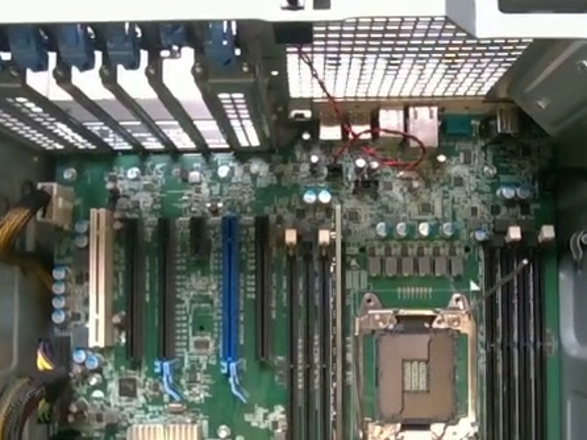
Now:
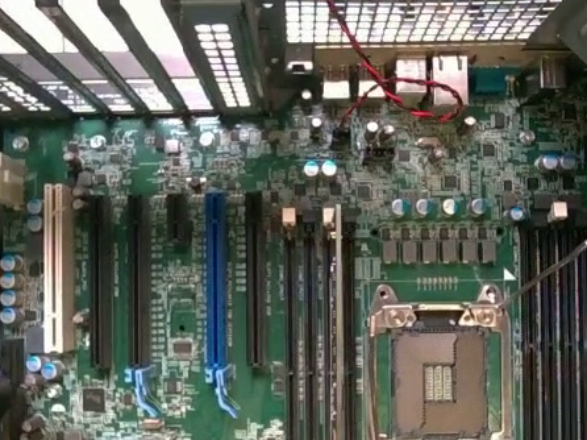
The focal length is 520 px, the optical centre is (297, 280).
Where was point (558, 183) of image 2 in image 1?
[516, 210]
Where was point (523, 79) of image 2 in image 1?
[486, 123]
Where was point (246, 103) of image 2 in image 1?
[256, 143]
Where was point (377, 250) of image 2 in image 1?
[364, 265]
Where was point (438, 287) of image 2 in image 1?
[416, 296]
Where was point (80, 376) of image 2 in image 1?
[117, 367]
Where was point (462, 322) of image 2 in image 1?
[435, 325]
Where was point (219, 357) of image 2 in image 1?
[232, 352]
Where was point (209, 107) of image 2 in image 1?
[226, 145]
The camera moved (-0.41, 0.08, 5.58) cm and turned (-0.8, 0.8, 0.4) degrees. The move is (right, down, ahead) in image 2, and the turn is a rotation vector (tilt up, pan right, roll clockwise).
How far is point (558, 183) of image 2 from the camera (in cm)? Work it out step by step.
Match in image 1: (516, 210)
Lens distortion: small
Corrected for the turn = (516, 210) rotated by (0.8, -0.8, -0.4) degrees = (507, 202)
Disparity in x = 507 - 558 = -51 px
Pixels from centre = 507 - 297 = 210 px
Depth = (focal length · move right - pixels from centre · move ahead) / disparity = (520 · (-0.41) - 210 · 5.58) / (-51) = (-213.2 - 1171.8) / (-51) = -1385 / (-51) = 27.2 cm
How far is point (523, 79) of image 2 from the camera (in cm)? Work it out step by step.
Match in image 1: (486, 123)
Lens distortion: small
Corrected for the turn = (486, 123) rotated by (0.8, -0.8, -0.4) degrees = (477, 115)
Disparity in x = 477 - 523 = -46 px
Pixels from centre = 477 - 297 = 180 px
Depth = (focal length · move right - pixels from centre · move ahead) / disparity = (520 · (-0.41) - 180 · 5.58) / (-46) = (-213.2 - 1004.4) / (-46) = -1217.6 / (-46) = 26.5 cm
